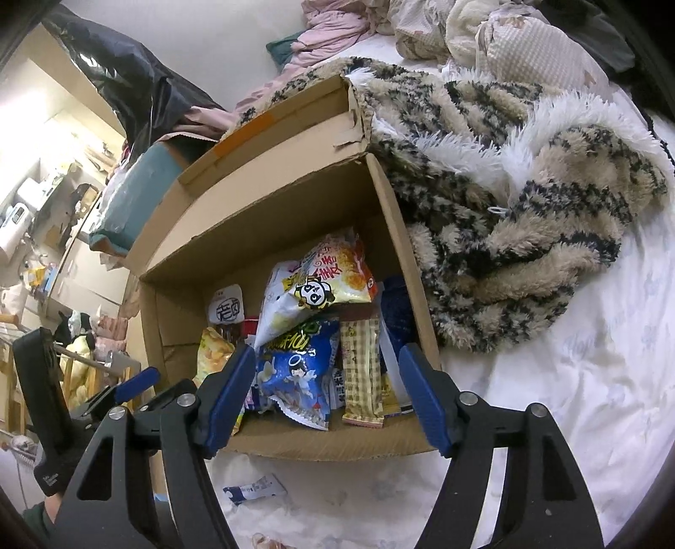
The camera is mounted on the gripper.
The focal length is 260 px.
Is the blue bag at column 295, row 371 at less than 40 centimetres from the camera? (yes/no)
yes

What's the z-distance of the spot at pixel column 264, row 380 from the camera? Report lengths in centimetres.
21.3

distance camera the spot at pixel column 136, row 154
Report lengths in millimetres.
669

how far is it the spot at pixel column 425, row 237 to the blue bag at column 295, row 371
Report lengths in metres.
0.155

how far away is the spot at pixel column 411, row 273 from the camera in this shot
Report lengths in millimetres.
131

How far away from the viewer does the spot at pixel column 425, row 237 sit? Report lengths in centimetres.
21.3

